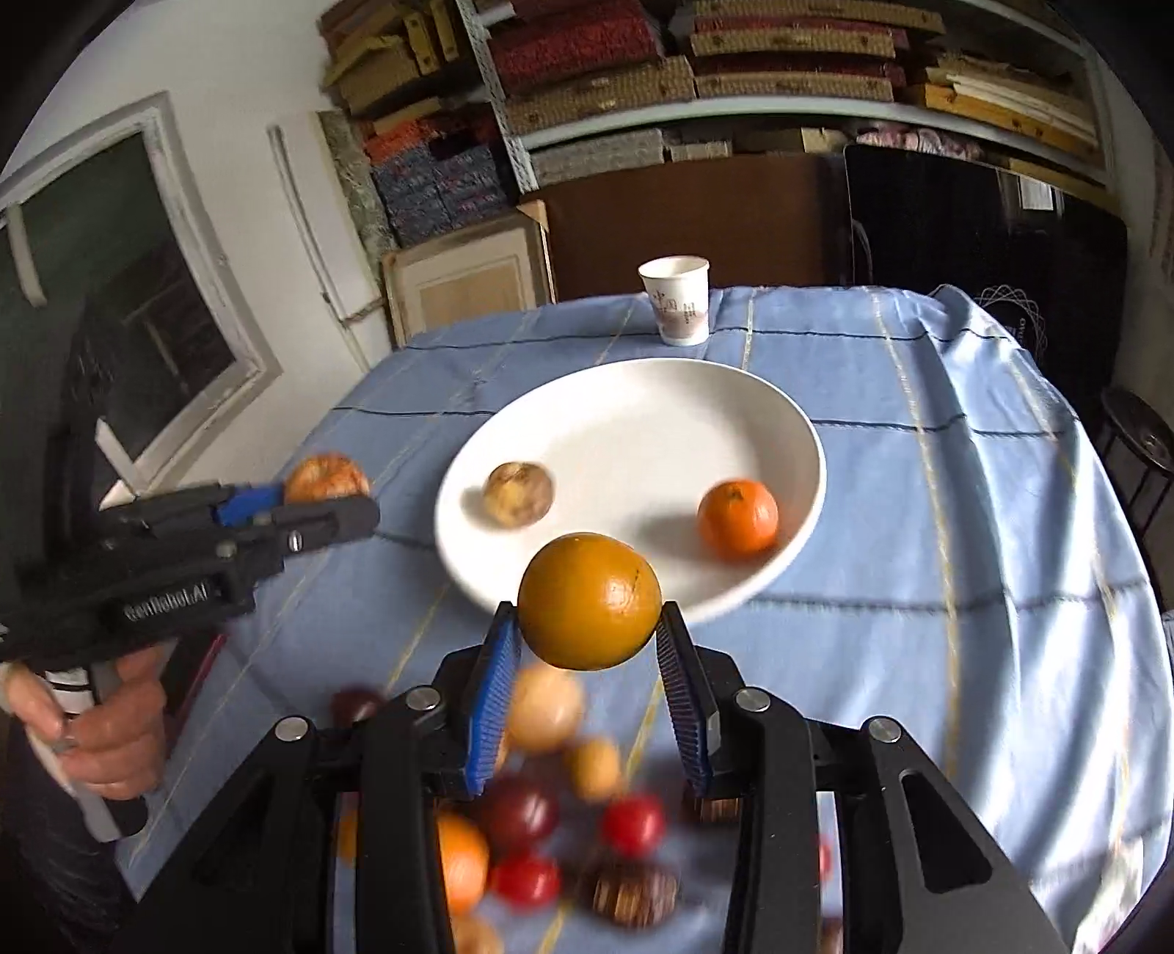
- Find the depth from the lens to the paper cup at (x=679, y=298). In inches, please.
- 16.4 in.
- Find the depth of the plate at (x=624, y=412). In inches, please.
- 14.7 in.
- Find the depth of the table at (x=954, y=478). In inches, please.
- 9.5 in.
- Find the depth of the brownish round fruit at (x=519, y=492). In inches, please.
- 11.1 in.
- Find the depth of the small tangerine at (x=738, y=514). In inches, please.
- 8.9 in.
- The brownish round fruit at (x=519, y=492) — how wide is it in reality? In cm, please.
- 4.7 cm.
